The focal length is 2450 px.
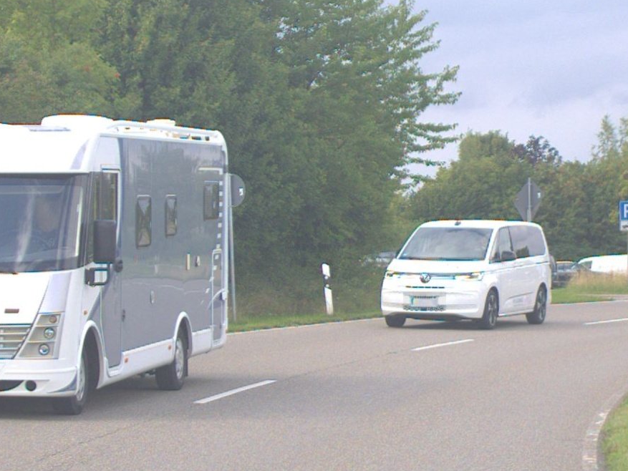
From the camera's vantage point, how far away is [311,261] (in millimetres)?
58949

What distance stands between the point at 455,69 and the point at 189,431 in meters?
37.2

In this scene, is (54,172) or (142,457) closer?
(142,457)

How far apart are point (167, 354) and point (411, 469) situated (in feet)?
23.1

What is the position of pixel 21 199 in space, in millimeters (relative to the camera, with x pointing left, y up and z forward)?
(2953, 361, 24737)

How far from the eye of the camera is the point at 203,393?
24.0m

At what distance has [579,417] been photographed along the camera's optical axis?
72.9 ft

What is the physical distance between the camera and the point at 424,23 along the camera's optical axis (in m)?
55.6

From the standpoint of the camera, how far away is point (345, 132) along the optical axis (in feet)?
182

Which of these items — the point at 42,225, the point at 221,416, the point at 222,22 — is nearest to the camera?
the point at 221,416

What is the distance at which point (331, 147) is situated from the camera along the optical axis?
52305mm

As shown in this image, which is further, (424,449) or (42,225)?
(42,225)

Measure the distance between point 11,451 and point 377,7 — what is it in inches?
1500

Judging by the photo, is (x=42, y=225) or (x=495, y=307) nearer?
(x=42, y=225)

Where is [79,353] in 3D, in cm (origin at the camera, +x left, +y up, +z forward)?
(203, -101, 2111)

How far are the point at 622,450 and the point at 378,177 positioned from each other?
115 feet

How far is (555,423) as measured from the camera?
21.5m

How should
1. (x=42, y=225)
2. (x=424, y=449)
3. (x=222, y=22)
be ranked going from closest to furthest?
1. (x=424, y=449)
2. (x=42, y=225)
3. (x=222, y=22)

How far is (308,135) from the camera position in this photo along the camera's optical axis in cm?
5112

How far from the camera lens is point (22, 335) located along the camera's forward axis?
21.2 metres

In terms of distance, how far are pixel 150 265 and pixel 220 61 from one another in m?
27.3

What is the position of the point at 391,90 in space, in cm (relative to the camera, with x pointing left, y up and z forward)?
(-174, 325, 5545)

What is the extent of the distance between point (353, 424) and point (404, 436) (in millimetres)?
1308
